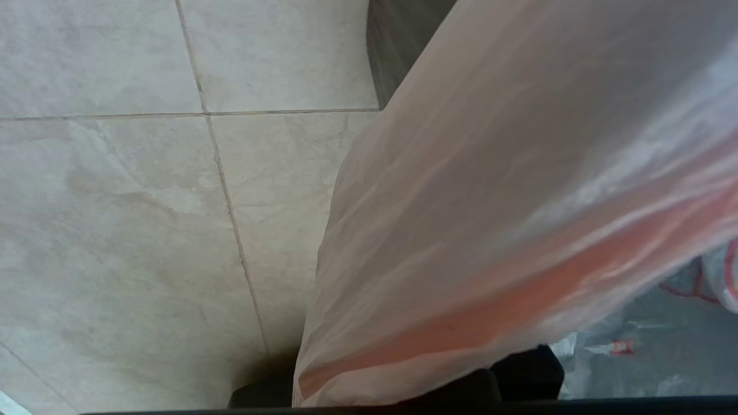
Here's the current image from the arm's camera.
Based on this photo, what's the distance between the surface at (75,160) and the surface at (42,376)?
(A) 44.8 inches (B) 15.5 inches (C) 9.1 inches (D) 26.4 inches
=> (B)
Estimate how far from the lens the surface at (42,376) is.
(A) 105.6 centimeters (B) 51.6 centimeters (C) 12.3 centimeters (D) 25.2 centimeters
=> (B)
